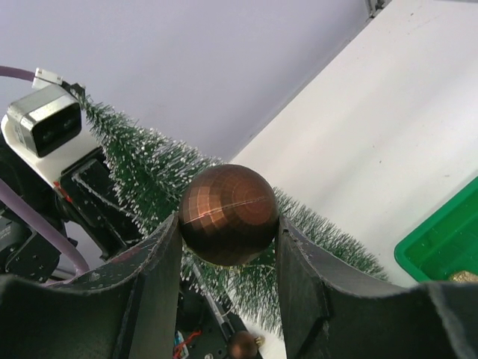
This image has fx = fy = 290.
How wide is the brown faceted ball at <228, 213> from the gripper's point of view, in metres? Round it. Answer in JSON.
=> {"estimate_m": 0.05}
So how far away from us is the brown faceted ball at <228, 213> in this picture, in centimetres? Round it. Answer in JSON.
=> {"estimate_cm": 13}
